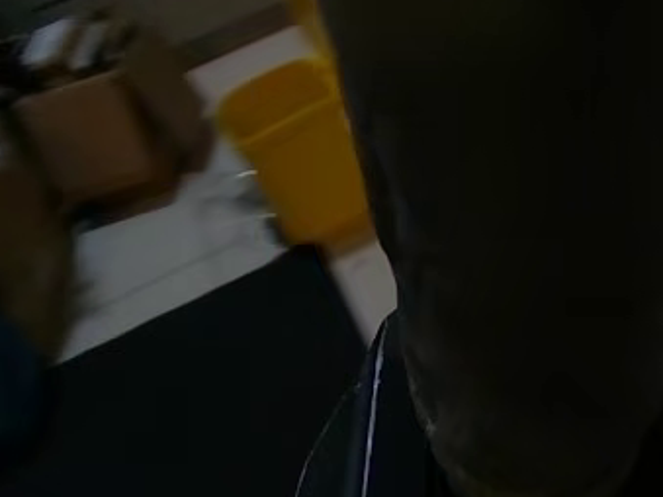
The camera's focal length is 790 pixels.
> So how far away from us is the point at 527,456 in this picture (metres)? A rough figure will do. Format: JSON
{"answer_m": 0.06}
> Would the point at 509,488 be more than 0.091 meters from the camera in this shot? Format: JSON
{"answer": false}
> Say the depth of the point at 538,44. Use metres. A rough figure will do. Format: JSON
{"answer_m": 0.05}
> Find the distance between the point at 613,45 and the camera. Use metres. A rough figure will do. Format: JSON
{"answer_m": 0.05}
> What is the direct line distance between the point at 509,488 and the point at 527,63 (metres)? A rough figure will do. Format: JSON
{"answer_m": 0.04}
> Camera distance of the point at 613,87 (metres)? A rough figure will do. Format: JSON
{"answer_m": 0.05}
